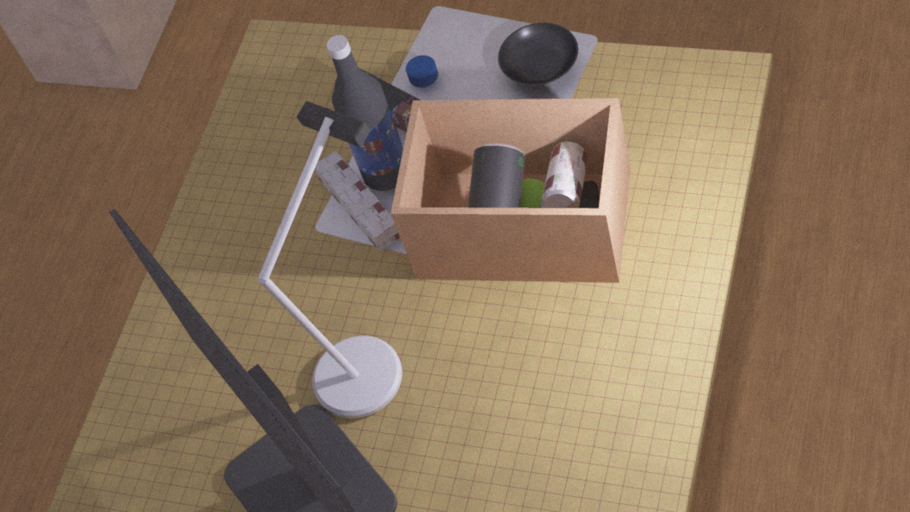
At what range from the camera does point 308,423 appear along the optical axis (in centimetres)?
217.7

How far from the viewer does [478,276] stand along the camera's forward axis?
2258mm

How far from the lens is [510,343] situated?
2197mm

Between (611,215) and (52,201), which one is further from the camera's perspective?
(52,201)

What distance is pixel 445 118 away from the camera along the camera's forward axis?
2263 mm

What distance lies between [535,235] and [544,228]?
0.073 feet

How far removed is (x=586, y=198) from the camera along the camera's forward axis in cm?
229.6

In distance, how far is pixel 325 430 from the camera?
85.23 inches

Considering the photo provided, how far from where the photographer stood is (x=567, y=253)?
2.17 metres

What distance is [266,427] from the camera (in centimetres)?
197.5

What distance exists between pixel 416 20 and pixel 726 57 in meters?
1.52

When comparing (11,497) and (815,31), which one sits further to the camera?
(815,31)

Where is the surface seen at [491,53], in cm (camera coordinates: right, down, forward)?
(5.9, -32.6, 250.4)

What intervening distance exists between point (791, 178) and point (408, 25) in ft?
3.40

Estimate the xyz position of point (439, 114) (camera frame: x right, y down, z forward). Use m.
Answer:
(-0.022, -0.205, 2.258)

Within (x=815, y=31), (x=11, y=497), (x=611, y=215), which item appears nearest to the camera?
(x=611, y=215)

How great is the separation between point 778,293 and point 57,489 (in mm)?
1596
